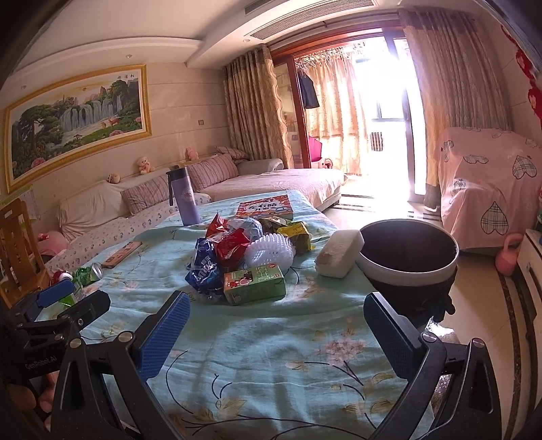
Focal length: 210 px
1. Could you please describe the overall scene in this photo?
A table covered with a light blue floral cloth stands in a living room, with a pile of colourful packages, a tall bottle-like container and a dark round bin on or beside it. Behind it are a long cushioned sofa, a framed landscape picture on the wall and a bright curtained doorway. Black gripper fingers reach in from the lower left and right.
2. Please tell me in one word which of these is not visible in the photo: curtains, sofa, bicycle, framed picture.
Bicycle
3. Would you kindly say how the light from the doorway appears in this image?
The light coming through the doorway is very bright and looks overexposed.
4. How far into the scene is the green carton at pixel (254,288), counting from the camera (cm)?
28.2 cm.
